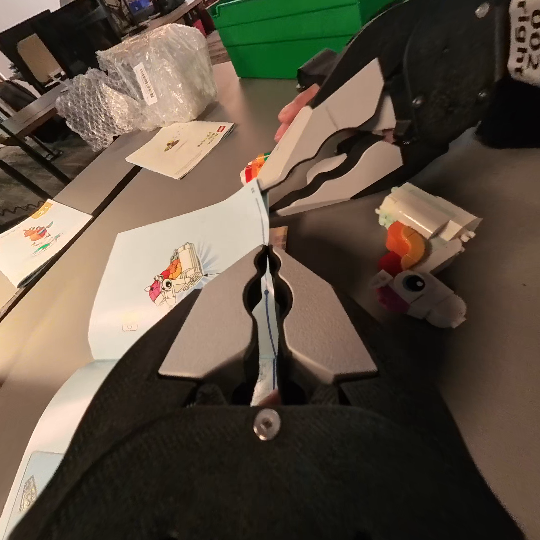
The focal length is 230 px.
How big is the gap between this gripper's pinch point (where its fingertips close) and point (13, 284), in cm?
37.5

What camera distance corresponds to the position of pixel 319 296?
0.093 m

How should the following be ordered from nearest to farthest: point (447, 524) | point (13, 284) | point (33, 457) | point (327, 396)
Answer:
point (447, 524)
point (327, 396)
point (33, 457)
point (13, 284)

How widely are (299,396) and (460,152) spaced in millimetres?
246

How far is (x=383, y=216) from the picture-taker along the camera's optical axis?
0.169 meters

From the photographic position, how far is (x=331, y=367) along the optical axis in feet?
0.217

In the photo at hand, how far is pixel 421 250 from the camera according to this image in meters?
0.139

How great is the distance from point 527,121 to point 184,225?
1.009ft

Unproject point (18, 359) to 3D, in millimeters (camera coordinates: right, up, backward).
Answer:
(-251, -90, -226)

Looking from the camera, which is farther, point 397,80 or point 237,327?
point 397,80

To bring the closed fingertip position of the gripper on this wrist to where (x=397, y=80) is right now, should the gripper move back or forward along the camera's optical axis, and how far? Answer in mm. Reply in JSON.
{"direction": "back", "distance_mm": 21}

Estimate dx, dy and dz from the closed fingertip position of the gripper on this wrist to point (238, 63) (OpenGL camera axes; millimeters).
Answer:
(-59, 378, -279)

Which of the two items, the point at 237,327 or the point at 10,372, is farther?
the point at 10,372

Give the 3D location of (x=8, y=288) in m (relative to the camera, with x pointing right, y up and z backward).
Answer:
(-0.346, -0.025, -0.300)

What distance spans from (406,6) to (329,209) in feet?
0.409

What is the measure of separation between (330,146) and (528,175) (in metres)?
0.167

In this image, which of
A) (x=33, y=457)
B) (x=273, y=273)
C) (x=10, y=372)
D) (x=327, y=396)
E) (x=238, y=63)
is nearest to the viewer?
(x=327, y=396)

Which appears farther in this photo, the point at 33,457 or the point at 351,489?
the point at 33,457

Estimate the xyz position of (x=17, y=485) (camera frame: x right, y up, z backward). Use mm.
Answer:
(-164, -139, -147)

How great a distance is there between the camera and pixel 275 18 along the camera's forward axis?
0.320 meters

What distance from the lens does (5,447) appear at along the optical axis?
0.180 m

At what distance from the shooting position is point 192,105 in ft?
1.217

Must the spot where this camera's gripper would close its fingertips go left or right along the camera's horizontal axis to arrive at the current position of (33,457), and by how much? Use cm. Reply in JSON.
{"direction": "left", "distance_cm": 15.5}

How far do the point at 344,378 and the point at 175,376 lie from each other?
48 mm

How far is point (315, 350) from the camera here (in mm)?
71

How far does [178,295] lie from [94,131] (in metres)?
0.436

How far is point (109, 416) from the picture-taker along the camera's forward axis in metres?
0.055
